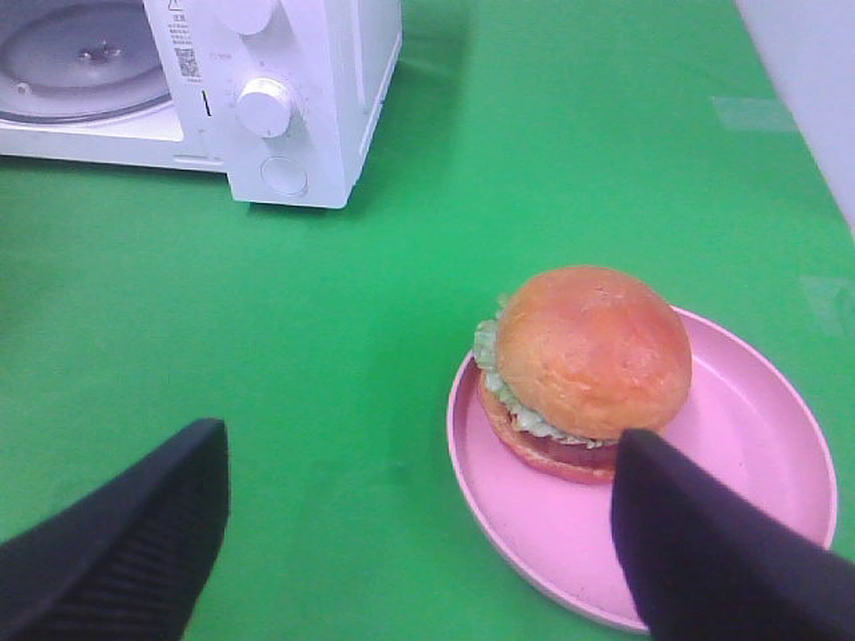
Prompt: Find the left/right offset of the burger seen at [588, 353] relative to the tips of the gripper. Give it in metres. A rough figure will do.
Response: 0.08m right

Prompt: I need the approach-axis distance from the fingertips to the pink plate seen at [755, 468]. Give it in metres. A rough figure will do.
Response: about 0.20m

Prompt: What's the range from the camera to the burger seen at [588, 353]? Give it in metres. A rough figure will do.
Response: about 0.31m

